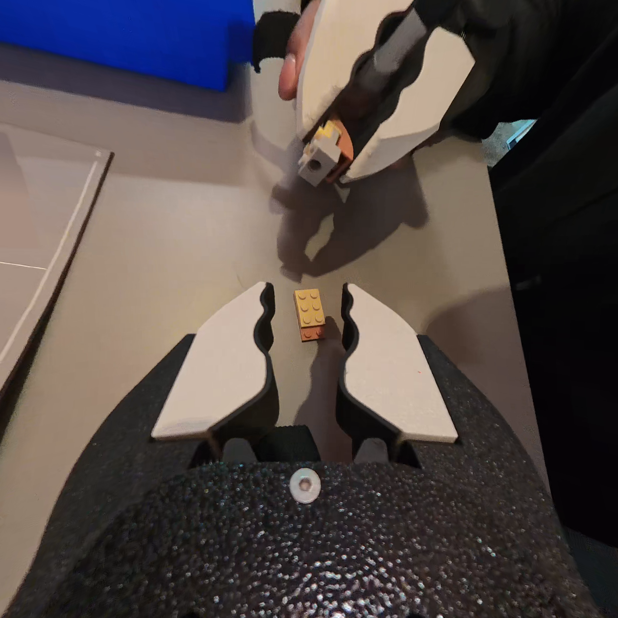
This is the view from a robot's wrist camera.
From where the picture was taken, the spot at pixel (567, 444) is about eighteen centimetres away.
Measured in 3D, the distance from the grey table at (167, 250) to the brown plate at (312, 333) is ten centimetres.
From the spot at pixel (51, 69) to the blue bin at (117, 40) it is five centimetres.
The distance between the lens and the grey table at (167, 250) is sixteen centimetres.
